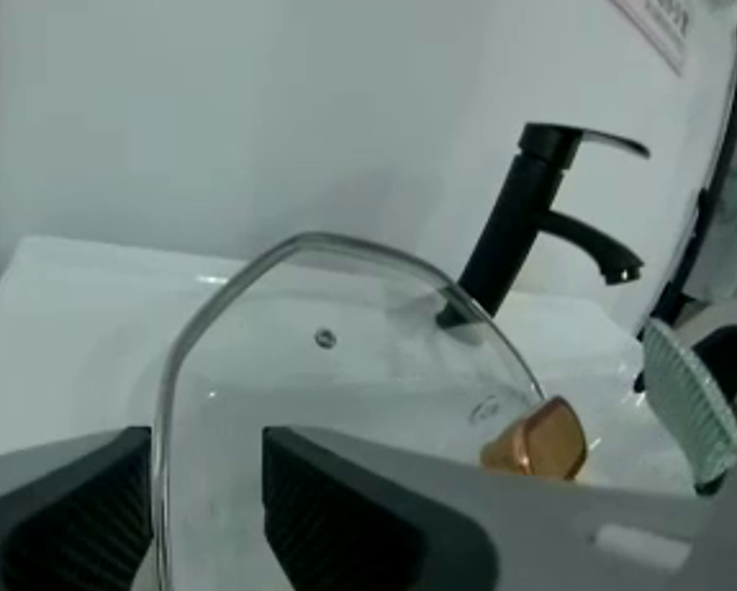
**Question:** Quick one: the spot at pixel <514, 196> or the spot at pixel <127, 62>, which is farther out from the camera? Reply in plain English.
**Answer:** Probably the spot at pixel <514, 196>.

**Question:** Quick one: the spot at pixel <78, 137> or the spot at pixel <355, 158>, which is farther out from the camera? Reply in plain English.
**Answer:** Probably the spot at pixel <355, 158>.

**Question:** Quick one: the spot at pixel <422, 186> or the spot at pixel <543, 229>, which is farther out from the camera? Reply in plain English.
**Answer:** Probably the spot at pixel <422, 186>.

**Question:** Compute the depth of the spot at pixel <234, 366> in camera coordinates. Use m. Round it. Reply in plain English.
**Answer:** Maybe 0.23 m.

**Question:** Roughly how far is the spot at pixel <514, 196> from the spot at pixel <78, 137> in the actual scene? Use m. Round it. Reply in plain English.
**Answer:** Straight line: 0.33 m.

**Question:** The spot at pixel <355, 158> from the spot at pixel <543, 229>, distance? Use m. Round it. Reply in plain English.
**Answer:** My estimate is 0.16 m.

